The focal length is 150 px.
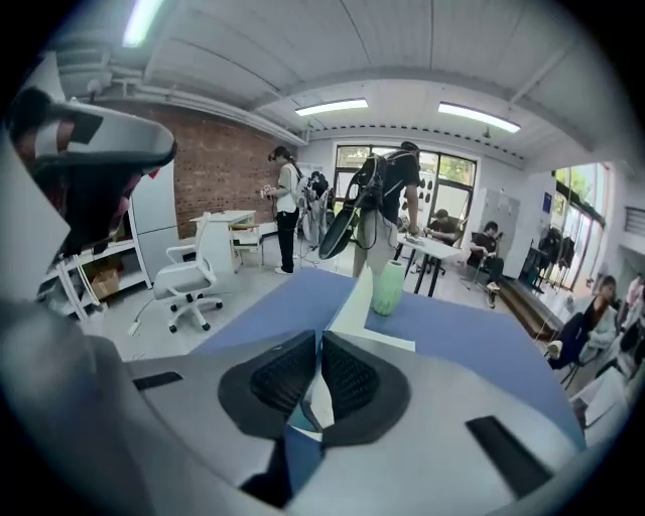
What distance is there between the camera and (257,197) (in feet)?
11.485

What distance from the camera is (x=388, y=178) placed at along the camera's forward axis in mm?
1005

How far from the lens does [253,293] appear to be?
5.747 feet

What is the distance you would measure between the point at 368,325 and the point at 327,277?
0.233 meters

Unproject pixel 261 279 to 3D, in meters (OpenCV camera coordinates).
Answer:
(-0.843, 0.364, 2.070)

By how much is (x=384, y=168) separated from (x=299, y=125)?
3.957 m

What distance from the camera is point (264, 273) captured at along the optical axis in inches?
88.10

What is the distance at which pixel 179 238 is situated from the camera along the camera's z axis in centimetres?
211.3

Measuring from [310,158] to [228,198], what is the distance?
9.213ft

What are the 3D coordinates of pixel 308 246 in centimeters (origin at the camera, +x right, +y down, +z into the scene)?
(-27.6, -17.9, 350.0)

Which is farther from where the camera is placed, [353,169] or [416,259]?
[353,169]

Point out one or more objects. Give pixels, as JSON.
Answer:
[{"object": "notebook", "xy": [356, 297]}]

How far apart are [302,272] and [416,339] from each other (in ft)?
1.325

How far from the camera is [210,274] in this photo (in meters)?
1.084

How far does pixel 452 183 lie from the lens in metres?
2.946

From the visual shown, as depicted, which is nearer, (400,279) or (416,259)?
(400,279)

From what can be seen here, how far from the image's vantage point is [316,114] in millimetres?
2794

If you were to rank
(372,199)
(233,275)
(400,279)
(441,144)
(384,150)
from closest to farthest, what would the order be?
(400,279) < (372,199) < (233,275) < (441,144) < (384,150)
